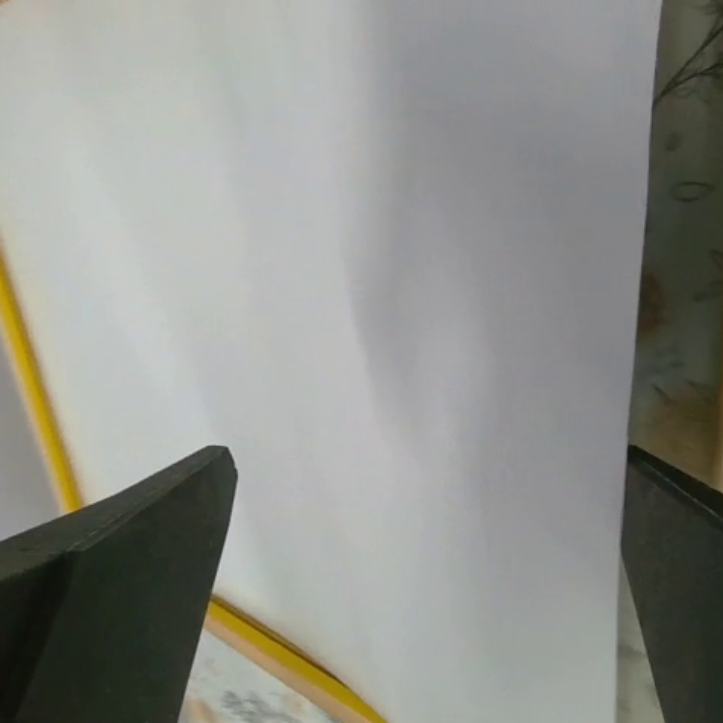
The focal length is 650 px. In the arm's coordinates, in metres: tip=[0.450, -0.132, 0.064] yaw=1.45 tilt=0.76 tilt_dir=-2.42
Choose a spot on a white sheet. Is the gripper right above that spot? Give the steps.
White sheet: at (316, 190)
Going straight down, the gripper lands at: (524, 383)
Gap right in the picture ≈ -0.080 m
Gap up in the picture ≈ 0.047 m
Picture right, in the arm's axes = (cos(yaw), sin(yaw)) = (cos(1.45), sin(1.45)) = (0.121, 0.993)
Picture up, in the arm's axes = (-sin(yaw), cos(yaw)) = (-0.993, 0.121)
Move = gap right × picture right + gap up × picture up = -0.080 × (0.121, 0.993) + 0.047 × (-0.993, 0.121) = (-0.056, -0.074) m
New position = tip + move = (0.450, -0.132) + (-0.056, -0.074) = (0.394, -0.206) m
Distance to move = √((-0.056)² + (-0.074)²) = 0.093 m
Lined up (within 0.02 m)? 0.093 ≥ 0.02, so no
